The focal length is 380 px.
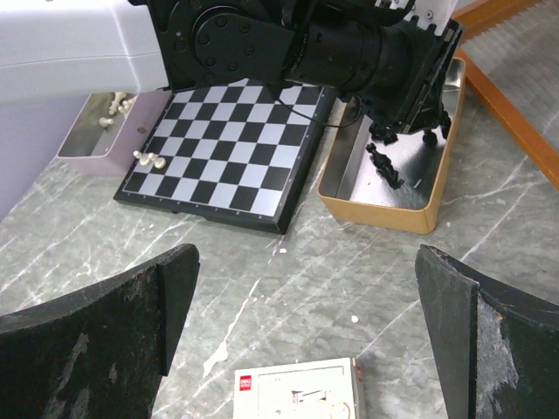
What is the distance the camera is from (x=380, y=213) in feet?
1.18

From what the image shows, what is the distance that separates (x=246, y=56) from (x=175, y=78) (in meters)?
0.04

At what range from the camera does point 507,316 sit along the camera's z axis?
7.3cm

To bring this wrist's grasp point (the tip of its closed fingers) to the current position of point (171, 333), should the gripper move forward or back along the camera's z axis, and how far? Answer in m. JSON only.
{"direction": "back", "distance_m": 0.021}

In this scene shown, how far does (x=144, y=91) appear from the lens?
0.23 meters

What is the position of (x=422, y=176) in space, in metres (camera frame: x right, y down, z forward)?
(0.154, -0.035, 0.394)

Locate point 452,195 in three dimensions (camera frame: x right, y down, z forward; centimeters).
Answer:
(17.7, -1.4, 37.2)

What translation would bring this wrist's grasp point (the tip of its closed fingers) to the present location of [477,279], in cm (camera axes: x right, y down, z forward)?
(4.3, 0.1, -5.2)

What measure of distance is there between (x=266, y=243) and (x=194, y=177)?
5.81 inches

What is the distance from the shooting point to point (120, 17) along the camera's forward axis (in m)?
0.20

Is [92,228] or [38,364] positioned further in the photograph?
[92,228]

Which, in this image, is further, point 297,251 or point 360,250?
point 297,251

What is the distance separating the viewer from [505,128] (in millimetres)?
360

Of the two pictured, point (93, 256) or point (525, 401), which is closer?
point (525, 401)

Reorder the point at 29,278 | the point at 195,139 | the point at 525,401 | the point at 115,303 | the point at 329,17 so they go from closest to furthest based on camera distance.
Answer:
the point at 525,401
the point at 115,303
the point at 329,17
the point at 195,139
the point at 29,278

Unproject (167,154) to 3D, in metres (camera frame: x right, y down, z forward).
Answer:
(-0.159, -0.080, 0.562)

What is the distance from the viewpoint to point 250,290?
1.386 feet

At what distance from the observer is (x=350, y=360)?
1.019 ft

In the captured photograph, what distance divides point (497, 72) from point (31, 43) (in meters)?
0.44

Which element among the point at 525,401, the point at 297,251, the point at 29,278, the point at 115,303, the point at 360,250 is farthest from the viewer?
the point at 29,278

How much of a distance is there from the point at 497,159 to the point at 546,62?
0.455 feet

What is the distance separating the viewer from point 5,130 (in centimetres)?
66.9

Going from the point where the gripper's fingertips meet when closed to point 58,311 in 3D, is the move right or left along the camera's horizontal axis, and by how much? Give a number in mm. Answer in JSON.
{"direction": "left", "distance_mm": 58}

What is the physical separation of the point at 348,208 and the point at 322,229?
52mm

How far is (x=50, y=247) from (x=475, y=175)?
59.5 centimetres

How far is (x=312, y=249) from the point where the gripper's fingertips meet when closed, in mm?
266

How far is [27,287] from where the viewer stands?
1.900 feet
